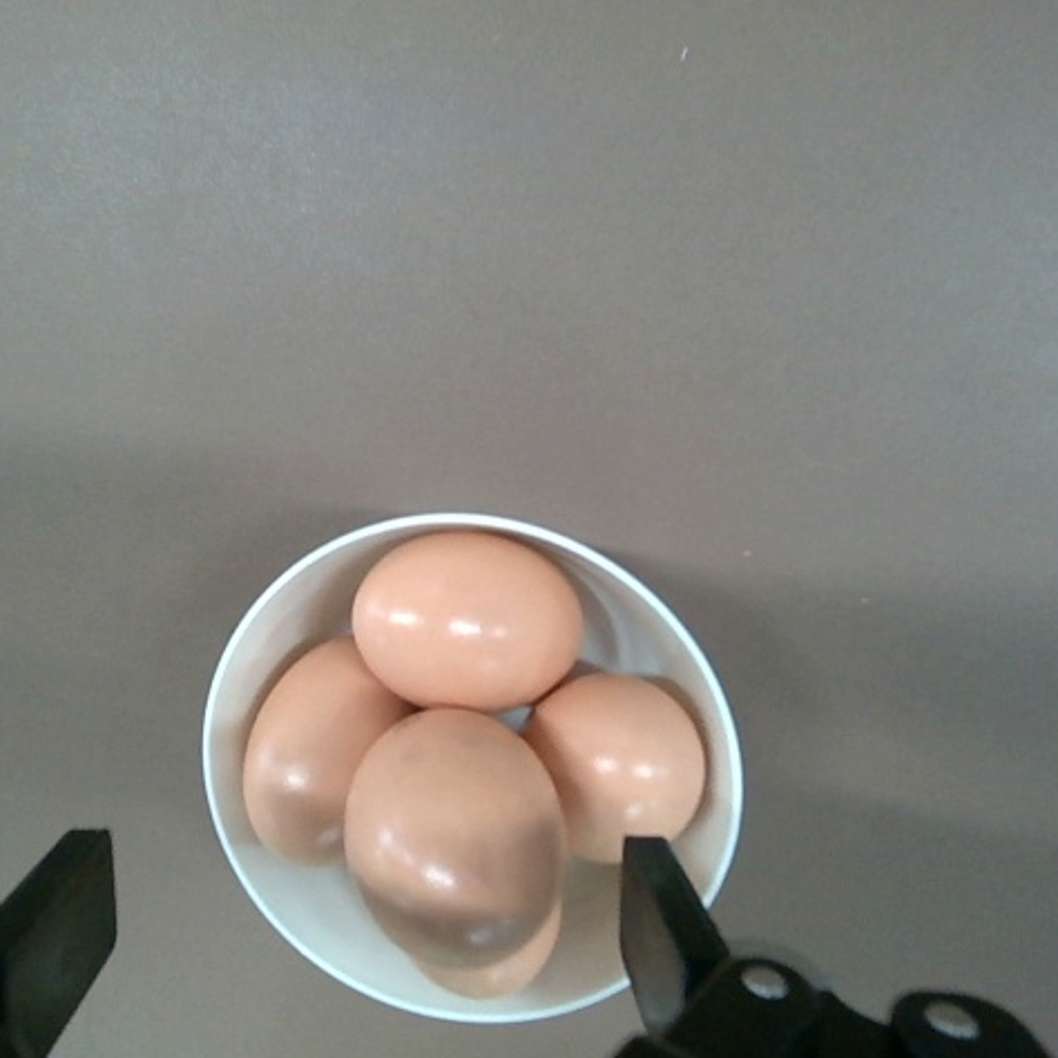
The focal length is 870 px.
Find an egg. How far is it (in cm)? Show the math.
Location: (467, 619)
Endpoints: (353, 621), (581, 621)
Size in pixels = 581 − 353 = 228 px
Real size ≈ 5.1 cm
Distance = focal length × real size ÷ size in pixels = 870 × 5.1 ÷ 228 = 19.5 cm
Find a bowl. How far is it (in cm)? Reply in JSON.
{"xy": [315, 905], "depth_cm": 21.1}
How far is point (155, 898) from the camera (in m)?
0.264
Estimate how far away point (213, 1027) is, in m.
0.269
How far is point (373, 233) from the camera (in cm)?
21.9
